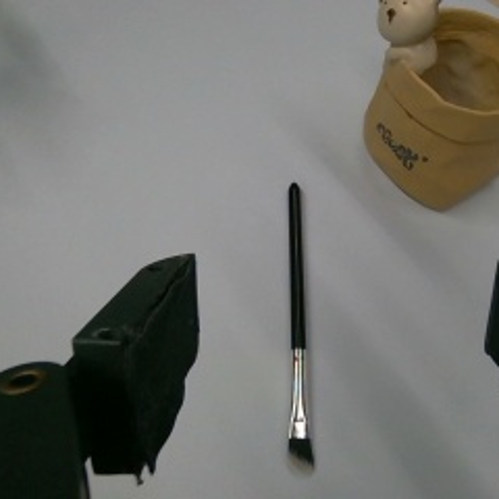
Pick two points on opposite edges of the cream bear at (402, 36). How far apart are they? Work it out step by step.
Physical span ≈ 2.2 cm
Opposite edges: (383, 36), (431, 36)
Apparent span = 431 - 383 = 48 px
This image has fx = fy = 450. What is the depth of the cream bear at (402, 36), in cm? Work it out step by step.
Distance = focal length × physical span / apparent span = 450 × 2.2 / 48 = 20.6 cm
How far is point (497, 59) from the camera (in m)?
0.23
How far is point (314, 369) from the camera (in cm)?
22.1
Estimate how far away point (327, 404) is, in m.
0.21
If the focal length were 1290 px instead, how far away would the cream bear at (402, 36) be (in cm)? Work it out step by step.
Distance = focal length × physical span / apparent span = 1290 × 2.2 / 48 = 59.1 cm
